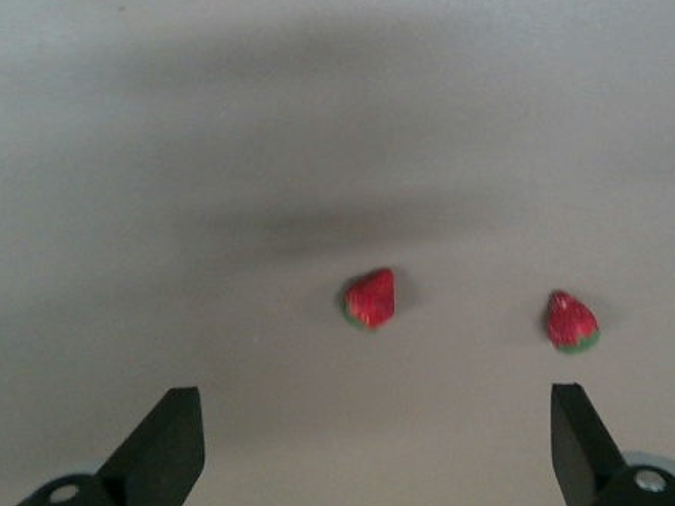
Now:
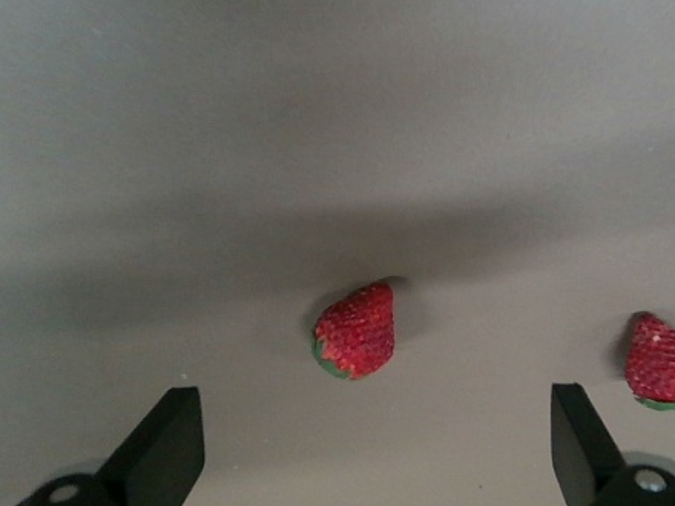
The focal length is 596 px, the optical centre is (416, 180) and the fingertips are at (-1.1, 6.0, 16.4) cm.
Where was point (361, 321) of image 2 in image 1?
[372, 289]
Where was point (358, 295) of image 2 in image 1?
[370, 275]
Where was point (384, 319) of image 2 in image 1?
[388, 291]
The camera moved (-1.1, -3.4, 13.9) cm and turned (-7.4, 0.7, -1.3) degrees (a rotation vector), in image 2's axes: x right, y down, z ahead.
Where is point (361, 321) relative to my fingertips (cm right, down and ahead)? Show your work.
In image 1: (372, 289)
Lens distortion: small
Without the rotation = (372, 289) rotated by (7.4, -0.7, 1.3) degrees = (364, 210)
Shift in y = 210 - 321 = -111 px
Pixels from centre = 210 - 180 = 30 px
Depth = (focal length × move down - pixels from centre × move ahead) / shift = (596 × (-3.4) - 30 × 13.9) / (-111) = (-2026.4 - 417) / (-111) = -2443.4 / (-111) = 22.0 cm
Right of the camera = (x - centre x) × depth / focal length = (361 - 416) × 22.0 / 596 = -2.0 cm
Down from the camera = (y - centre y) × depth / focal length = (321 - 180) × 22.0 / 596 = 5.2 cm
Offset = (right, down, depth) - fingertips = (-2.0, 5.2, 22.0) - (-1.1, 6.0, 16.4) = (-0.9, -0.8, 5.6) cm
Between the fingers? no
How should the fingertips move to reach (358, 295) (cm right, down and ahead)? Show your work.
In image 1: (370, 275)
Lens distortion: small
Without the rotation = (370, 275) rotated by (7.4, -0.7, 1.3) degrees = (362, 196)
Shift in y = 196 - 295 = -99 px
Pixels from centre = 196 - 180 = 16 px
Depth = (focal length × move down - pixels from centre × move ahead) / shift = (596 × (-3.4) - 16 × 13.9) / (-99) = (-2026.4 - 222.4) / (-99) = -2248.8 / (-99) = 22.7 cm
Right of the camera = (x - centre x) × depth / focal length = (358 - 416) × 22.7 / 596 = -2.2 cm
Down from the camera = (y - centre y) × depth / focal length = (295 - 180) × 22.7 / 596 = 4.4 cm
Offset = (right, down, depth) - fingertips = (-2.2, 4.4, 22.7) - (-1.1, 6.0, 16.4) = (-1.1, -1.6, 6.3) cm
Between the fingers? no
